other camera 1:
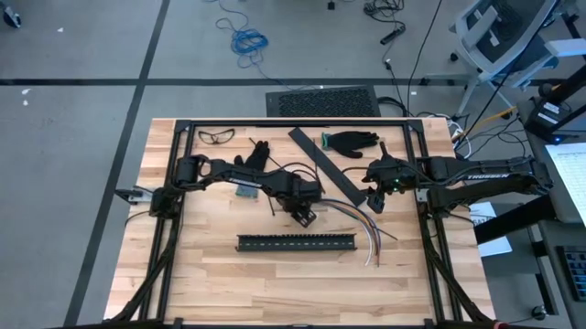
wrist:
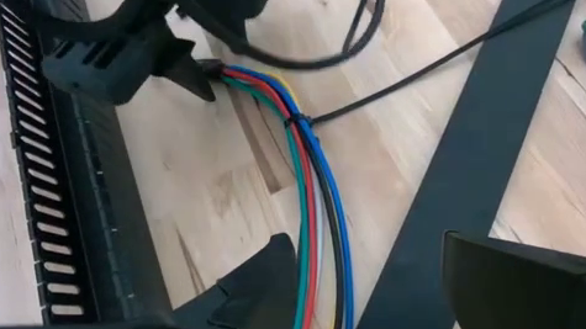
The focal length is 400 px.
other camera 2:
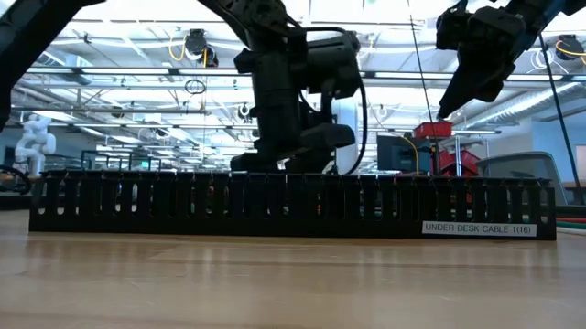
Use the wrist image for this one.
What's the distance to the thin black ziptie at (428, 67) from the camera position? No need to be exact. 29 centimeters.
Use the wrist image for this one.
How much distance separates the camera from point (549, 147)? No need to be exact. 25 centimeters.
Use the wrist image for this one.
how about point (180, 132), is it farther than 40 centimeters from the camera No.
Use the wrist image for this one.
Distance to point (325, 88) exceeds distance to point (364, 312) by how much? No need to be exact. 7 centimeters.
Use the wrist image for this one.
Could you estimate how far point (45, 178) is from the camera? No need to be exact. 29 centimeters.
